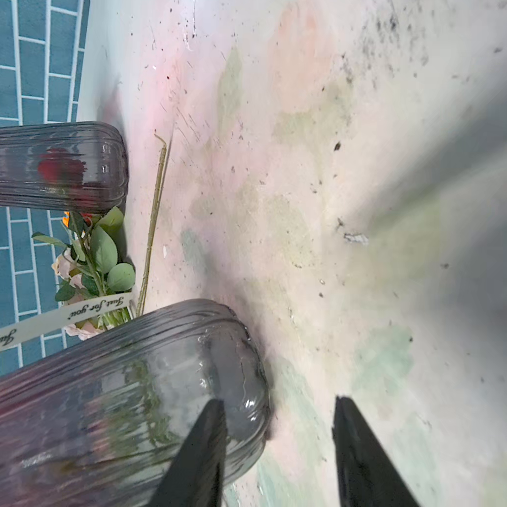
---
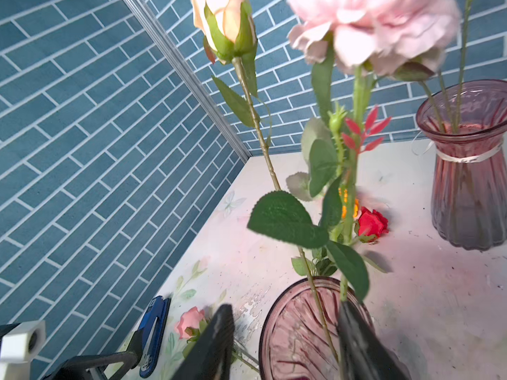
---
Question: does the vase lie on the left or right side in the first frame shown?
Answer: left

